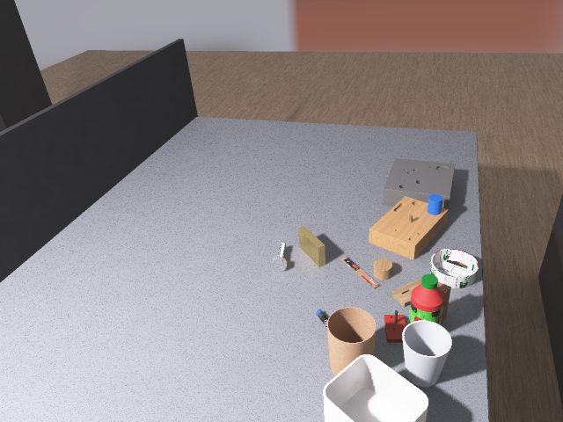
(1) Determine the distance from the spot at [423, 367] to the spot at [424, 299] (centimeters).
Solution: roughly 13.1 cm
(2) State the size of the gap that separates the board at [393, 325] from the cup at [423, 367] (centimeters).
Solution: roughly 4.3 cm
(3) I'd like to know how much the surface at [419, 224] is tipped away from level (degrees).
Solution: roughly 0°
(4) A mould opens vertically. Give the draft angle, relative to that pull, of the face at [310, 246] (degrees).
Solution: roughly 1°
